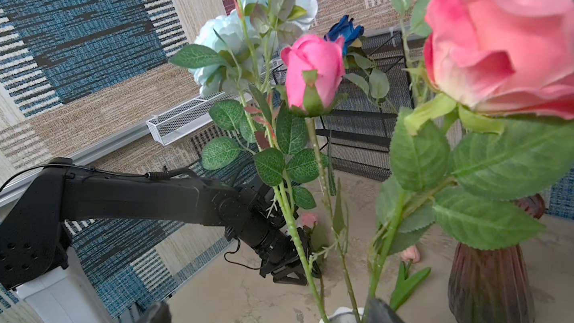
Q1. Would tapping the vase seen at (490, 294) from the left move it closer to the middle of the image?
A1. no

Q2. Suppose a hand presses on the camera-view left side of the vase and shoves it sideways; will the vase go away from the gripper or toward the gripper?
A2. away from the gripper

